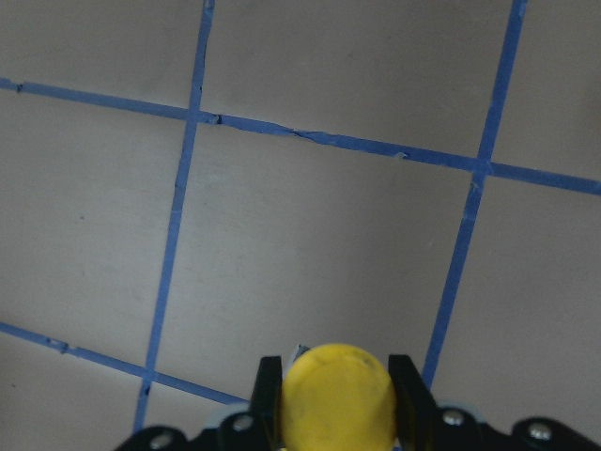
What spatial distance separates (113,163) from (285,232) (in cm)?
17.0

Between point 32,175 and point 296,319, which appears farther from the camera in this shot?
point 32,175

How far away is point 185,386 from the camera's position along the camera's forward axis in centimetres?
39.9

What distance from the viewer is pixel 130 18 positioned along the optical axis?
0.378m

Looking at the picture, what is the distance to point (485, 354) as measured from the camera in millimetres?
339

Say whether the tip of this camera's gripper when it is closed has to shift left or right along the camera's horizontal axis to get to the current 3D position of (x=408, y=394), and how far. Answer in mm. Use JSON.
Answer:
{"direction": "right", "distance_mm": 20}

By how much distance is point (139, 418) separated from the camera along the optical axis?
16.25 inches

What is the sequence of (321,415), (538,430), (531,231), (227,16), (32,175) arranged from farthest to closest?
(32,175), (227,16), (531,231), (321,415), (538,430)

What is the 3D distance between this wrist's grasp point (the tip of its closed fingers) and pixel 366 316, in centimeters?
20.1

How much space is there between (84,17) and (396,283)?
0.358 meters

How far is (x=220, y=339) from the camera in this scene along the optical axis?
38.7cm

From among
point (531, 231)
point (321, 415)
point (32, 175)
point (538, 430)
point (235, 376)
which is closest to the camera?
point (538, 430)

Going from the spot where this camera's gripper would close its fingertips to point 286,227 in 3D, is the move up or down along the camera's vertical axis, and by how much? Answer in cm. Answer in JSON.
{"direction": "up", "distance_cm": 5.6}

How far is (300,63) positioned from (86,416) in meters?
0.387

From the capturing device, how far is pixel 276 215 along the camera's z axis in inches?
14.38

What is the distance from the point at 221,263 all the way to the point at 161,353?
4.13 inches

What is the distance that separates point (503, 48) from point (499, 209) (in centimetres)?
11.7

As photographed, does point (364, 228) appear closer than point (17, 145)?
Yes

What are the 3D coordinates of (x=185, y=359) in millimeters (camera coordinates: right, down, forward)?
(-106, 121, 396)

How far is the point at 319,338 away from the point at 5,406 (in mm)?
344

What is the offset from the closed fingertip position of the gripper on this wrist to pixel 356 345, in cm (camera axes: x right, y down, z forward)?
(3.3, 4.1, 20.0)

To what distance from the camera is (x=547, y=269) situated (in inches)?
12.73

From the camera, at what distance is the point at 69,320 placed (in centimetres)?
42.0

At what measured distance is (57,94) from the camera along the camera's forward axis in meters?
0.400

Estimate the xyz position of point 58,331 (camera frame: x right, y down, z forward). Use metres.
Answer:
(-0.237, 0.103, 0.424)

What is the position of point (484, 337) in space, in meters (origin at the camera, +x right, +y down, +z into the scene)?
(0.140, 0.087, 0.338)
